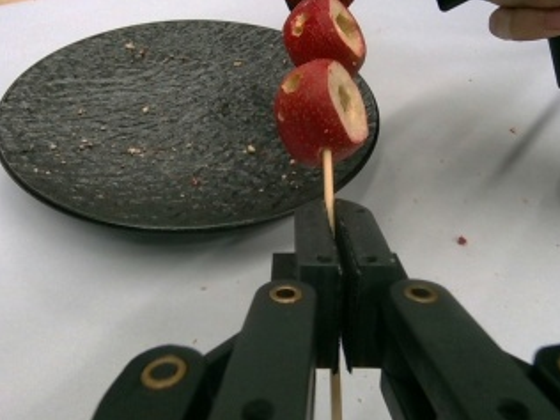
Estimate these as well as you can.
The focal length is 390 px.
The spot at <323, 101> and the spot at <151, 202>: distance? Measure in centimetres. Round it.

11 centimetres

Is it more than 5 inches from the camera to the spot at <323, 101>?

nope

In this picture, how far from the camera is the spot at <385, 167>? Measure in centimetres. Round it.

23 centimetres

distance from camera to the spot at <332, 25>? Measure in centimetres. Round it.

12 centimetres

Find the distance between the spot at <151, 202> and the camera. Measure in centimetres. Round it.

17 centimetres

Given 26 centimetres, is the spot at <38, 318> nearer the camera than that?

yep

